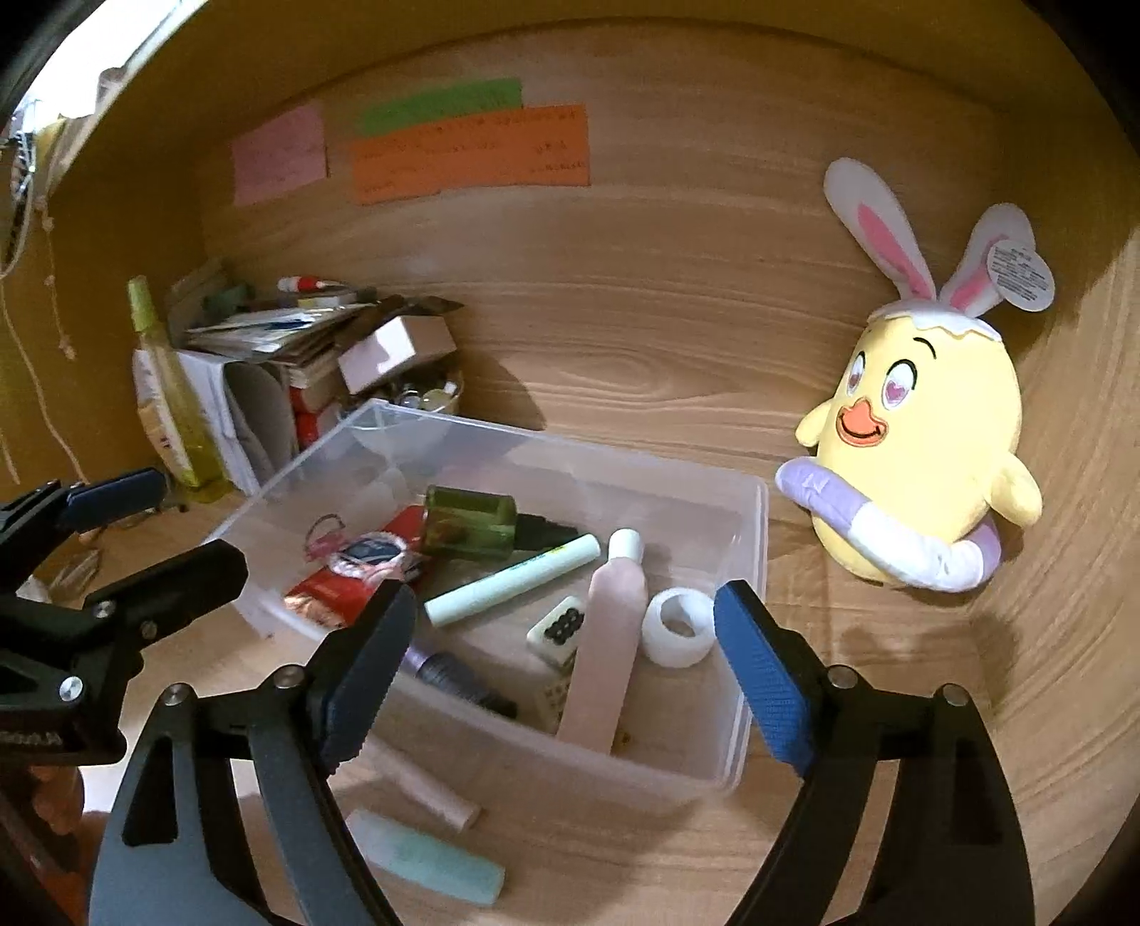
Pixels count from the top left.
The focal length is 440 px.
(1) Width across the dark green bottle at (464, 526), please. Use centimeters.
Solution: 3.8 cm
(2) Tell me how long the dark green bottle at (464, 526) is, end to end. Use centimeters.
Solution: 9.1 cm
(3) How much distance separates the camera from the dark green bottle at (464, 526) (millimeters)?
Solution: 236 mm
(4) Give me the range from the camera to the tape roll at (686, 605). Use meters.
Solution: 0.214 m
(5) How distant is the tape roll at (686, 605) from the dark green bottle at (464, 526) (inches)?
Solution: 5.0 in
